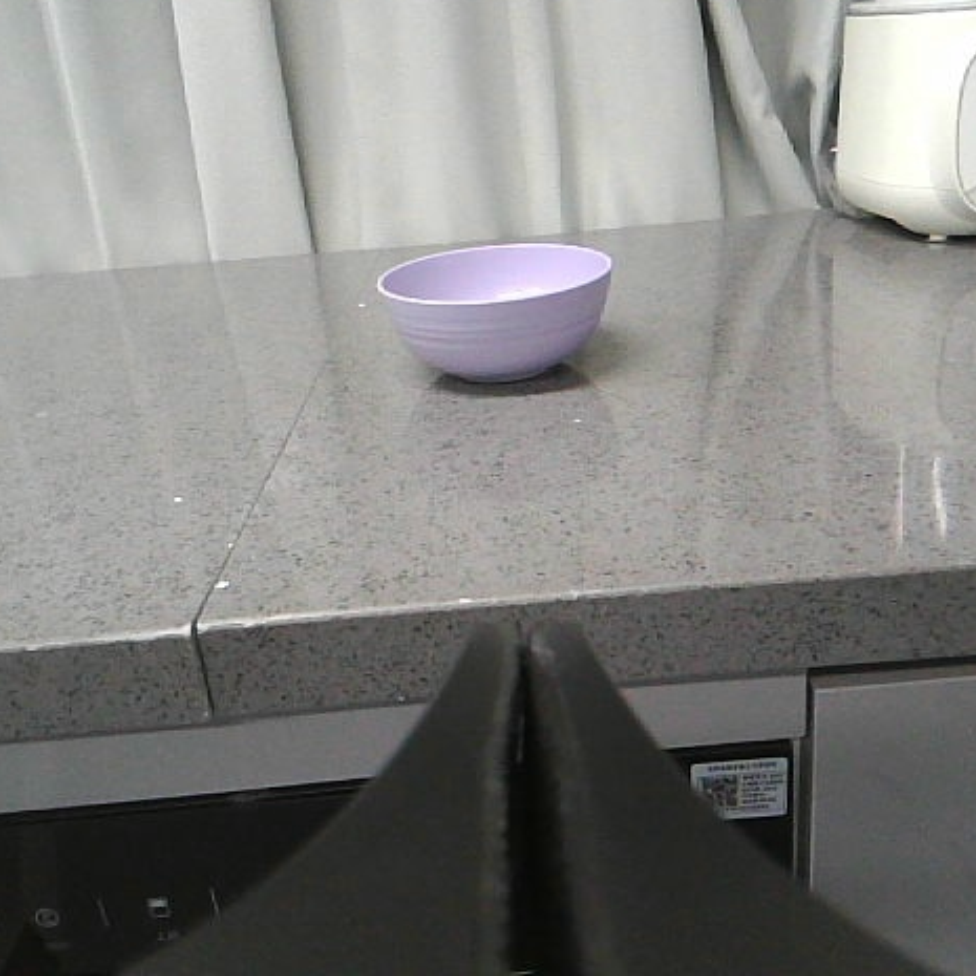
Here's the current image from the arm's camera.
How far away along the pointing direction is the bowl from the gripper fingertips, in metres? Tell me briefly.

Close to 0.421 m.

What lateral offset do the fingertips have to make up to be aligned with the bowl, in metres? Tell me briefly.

0.014 m left, more or less.

